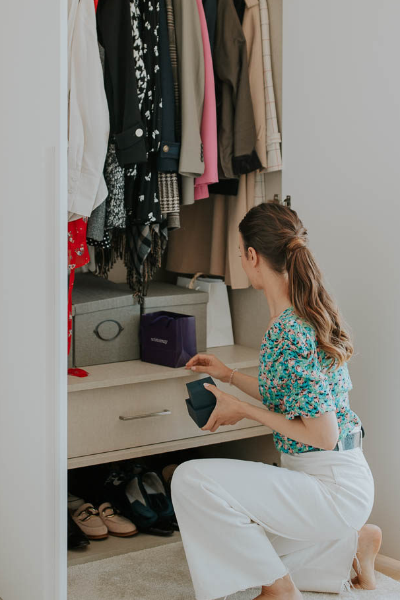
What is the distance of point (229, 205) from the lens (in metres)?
3.45

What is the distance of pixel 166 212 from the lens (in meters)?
3.10

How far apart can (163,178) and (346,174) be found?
0.59 m

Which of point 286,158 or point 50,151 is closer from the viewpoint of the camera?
point 50,151

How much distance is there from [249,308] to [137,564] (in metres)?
0.99

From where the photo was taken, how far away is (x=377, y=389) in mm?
3134

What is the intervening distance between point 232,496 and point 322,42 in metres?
1.46

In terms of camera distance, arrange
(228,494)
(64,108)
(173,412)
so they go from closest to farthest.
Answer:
(64,108), (228,494), (173,412)

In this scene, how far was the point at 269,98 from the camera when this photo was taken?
3.24 meters

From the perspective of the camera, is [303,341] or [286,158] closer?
[303,341]

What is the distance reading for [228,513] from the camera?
2.69 meters

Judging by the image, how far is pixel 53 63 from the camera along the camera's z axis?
2272 millimetres

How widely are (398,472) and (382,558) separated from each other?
0.30 metres

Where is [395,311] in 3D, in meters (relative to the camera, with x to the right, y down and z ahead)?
(0.60, 0.03, 3.03)

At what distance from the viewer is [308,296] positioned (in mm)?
2688

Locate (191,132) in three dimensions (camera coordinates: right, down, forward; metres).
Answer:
(-0.03, -0.54, 3.08)

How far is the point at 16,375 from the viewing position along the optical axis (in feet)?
8.50

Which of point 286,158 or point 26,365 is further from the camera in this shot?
point 286,158

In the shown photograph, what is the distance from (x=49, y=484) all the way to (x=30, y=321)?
1.35 feet

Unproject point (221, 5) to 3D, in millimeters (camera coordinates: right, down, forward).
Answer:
(76, -992, 3179)

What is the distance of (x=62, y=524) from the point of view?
2.41 m

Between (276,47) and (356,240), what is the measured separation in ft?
2.35

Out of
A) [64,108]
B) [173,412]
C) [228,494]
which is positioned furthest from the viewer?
[173,412]
